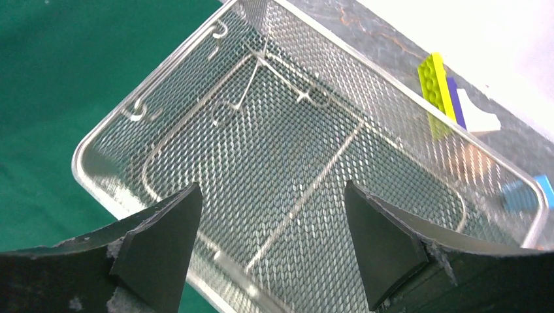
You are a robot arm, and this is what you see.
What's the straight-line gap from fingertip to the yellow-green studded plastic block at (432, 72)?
28.0 centimetres
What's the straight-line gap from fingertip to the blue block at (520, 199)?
26.4 centimetres
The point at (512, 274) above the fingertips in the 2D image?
no
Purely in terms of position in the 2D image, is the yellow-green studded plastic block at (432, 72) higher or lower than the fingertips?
higher
